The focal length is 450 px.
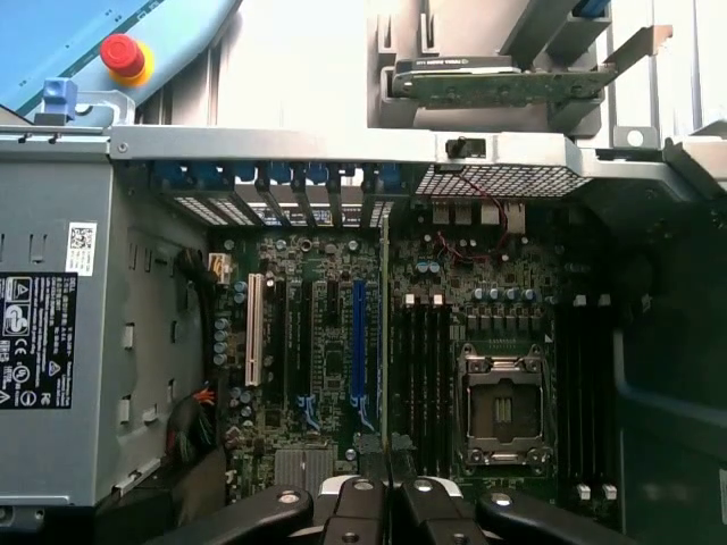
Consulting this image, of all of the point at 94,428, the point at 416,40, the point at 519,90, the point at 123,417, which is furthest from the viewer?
the point at 416,40

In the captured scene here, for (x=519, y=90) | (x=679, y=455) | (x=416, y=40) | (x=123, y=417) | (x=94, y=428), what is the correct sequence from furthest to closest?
(x=416, y=40)
(x=519, y=90)
(x=679, y=455)
(x=123, y=417)
(x=94, y=428)

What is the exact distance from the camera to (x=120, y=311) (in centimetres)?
23.0

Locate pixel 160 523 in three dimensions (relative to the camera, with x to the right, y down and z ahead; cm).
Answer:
(-10.4, 12.6, 22.7)

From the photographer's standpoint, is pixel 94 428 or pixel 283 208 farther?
pixel 283 208

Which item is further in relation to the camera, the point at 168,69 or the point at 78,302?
the point at 168,69

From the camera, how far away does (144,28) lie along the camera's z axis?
13.93 inches

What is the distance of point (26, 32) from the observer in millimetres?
362

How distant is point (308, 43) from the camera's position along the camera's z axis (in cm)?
39.6

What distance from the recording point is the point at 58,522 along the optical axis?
0.203 metres

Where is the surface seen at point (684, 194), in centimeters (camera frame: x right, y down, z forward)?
(17.4, -4.5, 23.9)

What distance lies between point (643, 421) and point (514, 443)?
9.5cm

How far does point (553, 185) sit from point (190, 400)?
0.946 feet

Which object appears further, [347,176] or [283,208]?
[283,208]

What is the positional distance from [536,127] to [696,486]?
0.294m

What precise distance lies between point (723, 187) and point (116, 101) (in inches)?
12.94

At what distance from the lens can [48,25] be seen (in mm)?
361

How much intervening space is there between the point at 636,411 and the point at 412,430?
16.9cm

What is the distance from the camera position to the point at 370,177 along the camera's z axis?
0.258 metres

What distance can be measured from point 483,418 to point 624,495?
12.5 cm

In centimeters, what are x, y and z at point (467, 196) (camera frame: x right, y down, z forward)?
(7.9, -6.1, 33.6)

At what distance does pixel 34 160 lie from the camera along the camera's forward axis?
0.216 metres

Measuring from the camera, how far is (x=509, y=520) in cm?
8.3
